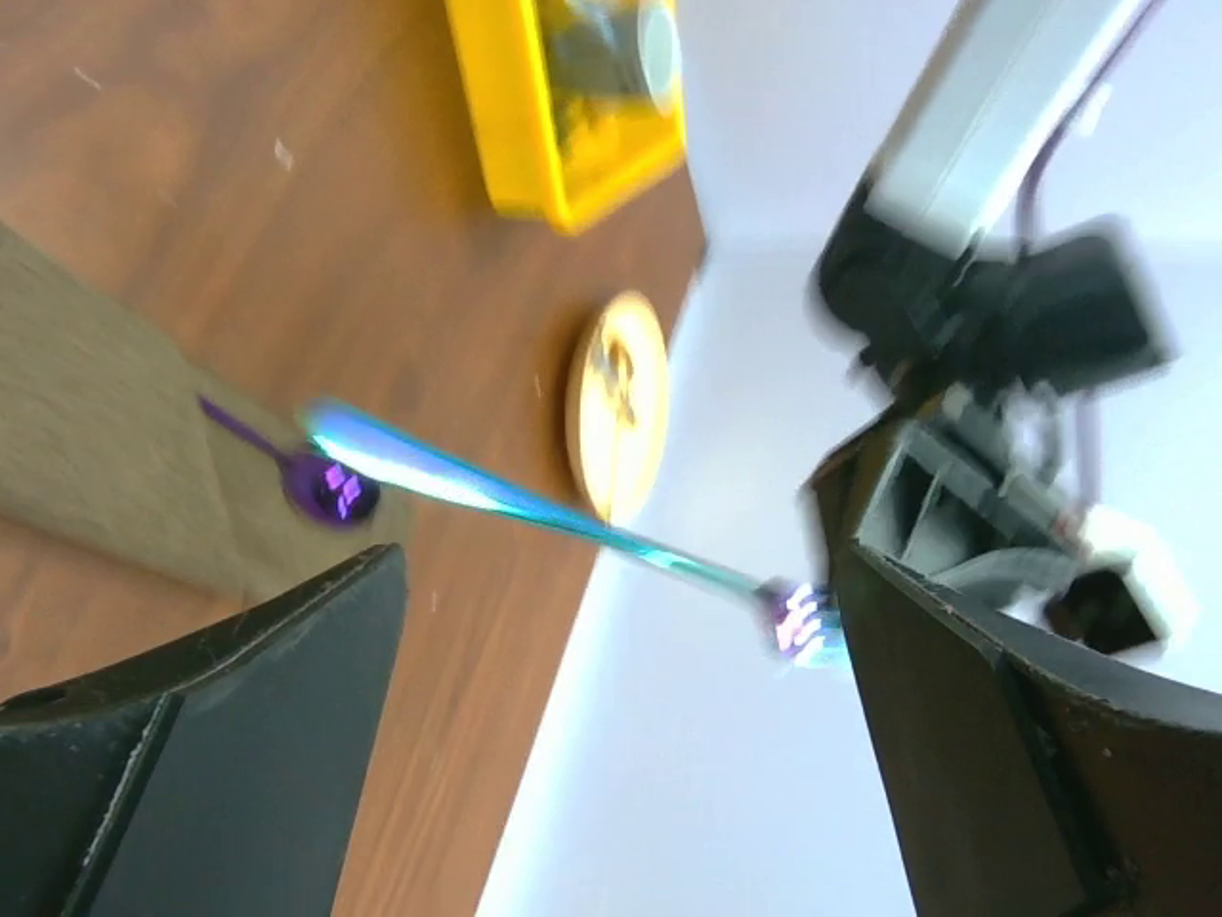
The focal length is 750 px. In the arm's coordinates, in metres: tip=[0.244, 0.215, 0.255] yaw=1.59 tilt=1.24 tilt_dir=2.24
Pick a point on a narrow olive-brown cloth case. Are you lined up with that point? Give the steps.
Narrow olive-brown cloth case: pixel (117, 467)
Going straight down, the gripper lands: left of the image
Offset right in the image ~ 0.039 m
Offset up in the image ~ -0.014 m
Image right, in the arm's axes = (cos(yaw), sin(yaw)) = (cos(1.59), sin(1.59)) = (-0.019, 1.000)
Image up, in the arm's axes = (-sin(yaw), cos(yaw)) = (-1.000, -0.019)
Move = offset right * image right + offset up * image up = 0.039 * (-0.019, 1.000) + (-0.014) * (-1.000, -0.019) = (0.013, 0.039) m
Goal = tip + move = (0.244, 0.215) + (0.013, 0.039) = (0.257, 0.254) m
Length of the move = sqrt(0.013**2 + 0.039**2) = 0.041 m
Lined up (within 0.02 m)? 0.041 >= 0.02, so no
